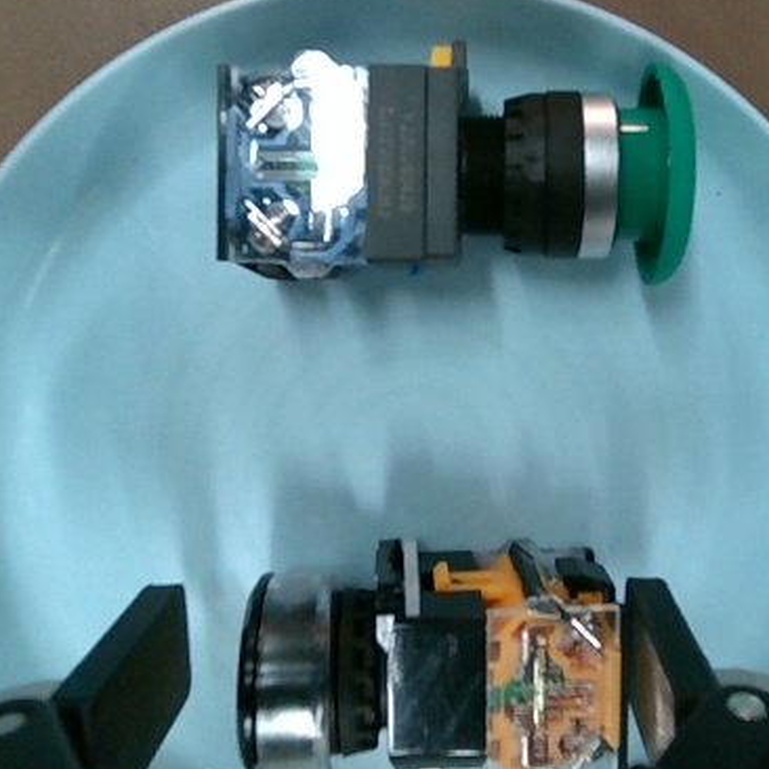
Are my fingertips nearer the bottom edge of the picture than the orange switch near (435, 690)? No.
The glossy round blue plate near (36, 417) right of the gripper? No.
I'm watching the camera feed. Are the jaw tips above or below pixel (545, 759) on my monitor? Above.
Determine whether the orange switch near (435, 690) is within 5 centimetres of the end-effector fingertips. Yes.
